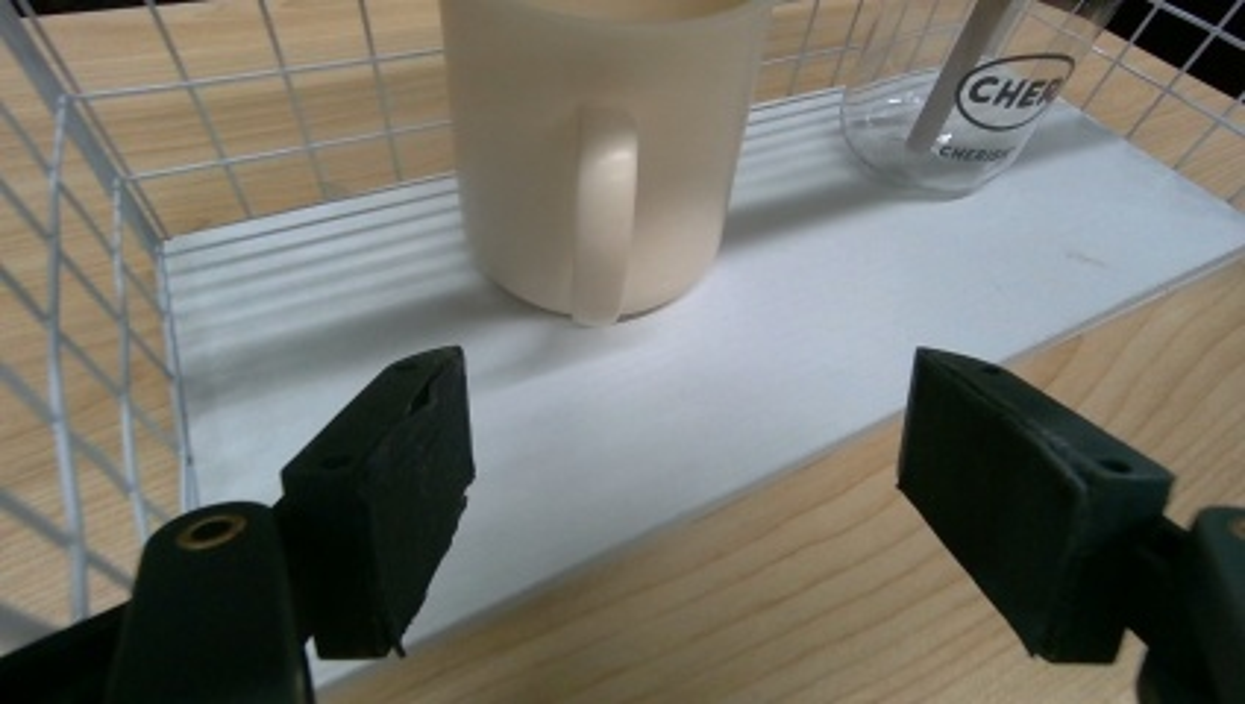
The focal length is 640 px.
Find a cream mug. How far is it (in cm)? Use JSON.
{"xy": [603, 83], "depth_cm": 13.6}
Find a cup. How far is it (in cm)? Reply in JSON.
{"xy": [967, 63], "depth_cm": 20.7}
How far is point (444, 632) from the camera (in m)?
0.142
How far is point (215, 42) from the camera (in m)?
0.306
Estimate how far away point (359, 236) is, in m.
0.213
